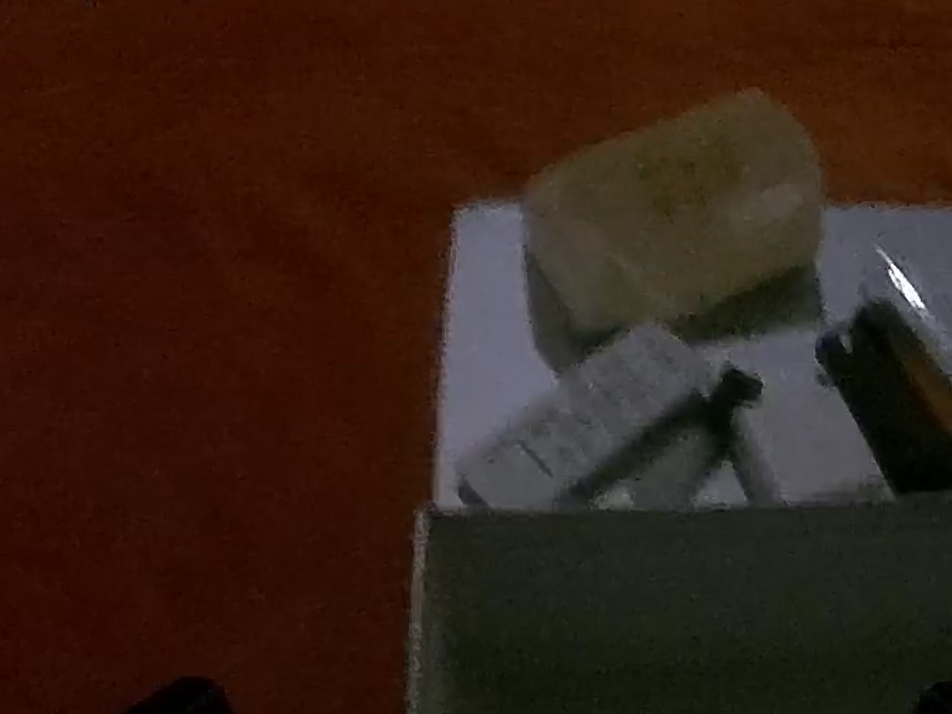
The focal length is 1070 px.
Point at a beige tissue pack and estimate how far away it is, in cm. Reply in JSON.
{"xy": [679, 223], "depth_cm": 54.7}
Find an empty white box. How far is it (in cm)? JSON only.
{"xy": [857, 579], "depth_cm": 43.1}
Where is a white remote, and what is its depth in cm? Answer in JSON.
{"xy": [586, 429], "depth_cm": 52.2}
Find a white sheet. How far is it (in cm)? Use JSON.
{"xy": [486, 280], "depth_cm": 58.7}
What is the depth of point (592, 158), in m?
0.525
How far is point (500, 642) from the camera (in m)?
0.466
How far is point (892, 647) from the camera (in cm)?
47.6
